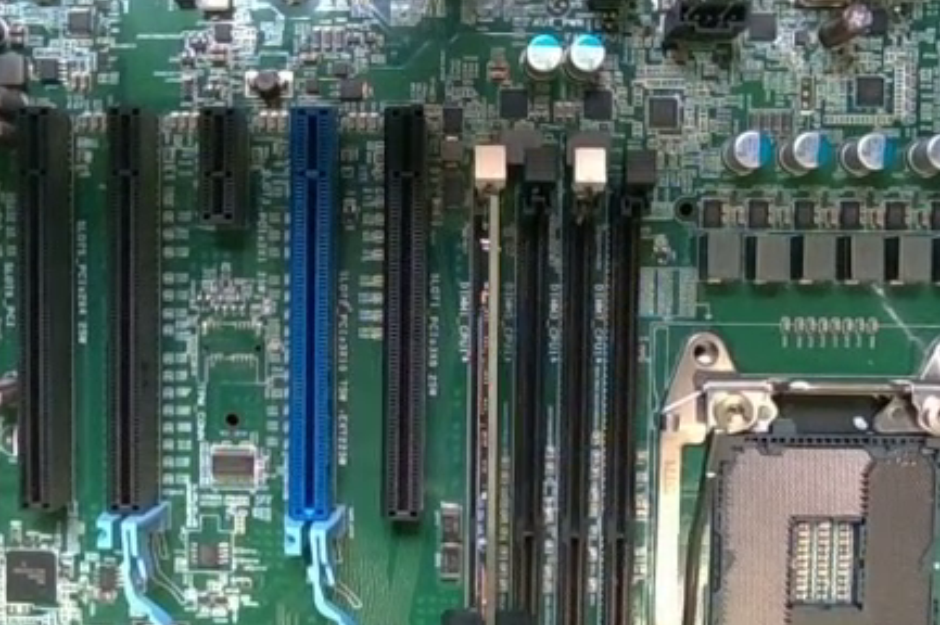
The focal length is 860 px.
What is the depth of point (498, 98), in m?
0.193
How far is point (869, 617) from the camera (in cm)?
19.2
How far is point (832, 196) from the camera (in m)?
0.191
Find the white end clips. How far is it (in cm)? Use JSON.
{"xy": [489, 163], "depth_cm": 17.5}
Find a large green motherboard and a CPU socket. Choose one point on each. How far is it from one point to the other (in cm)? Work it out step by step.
Large green motherboard: at (274, 5), depth ≈ 19.4 cm
CPU socket: at (826, 556), depth ≈ 19.3 cm
Gap in the image plane ≈ 17.7 cm
Depth gap = 19.4 - 19.3 = 0.1 cm
Straight-line distance = √(gap in the image plane² + depth gap²) = √(17.7² + 0.1²) = 17.7 cm
